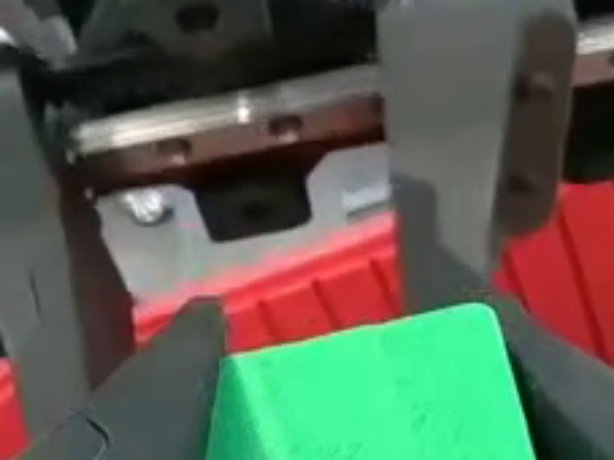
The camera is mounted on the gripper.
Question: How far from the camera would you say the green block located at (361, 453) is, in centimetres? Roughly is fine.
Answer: 8 cm

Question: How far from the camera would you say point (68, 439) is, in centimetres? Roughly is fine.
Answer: 7 cm

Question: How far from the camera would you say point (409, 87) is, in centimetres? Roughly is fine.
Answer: 14 cm

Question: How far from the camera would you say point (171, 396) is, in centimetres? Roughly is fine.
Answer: 8 cm

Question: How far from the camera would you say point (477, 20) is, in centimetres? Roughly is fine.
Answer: 14 cm

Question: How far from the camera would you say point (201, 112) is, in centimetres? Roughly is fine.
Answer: 16 cm

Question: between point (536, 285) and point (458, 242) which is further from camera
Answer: point (536, 285)

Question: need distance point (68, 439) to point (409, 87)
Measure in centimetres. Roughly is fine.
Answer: 9 cm

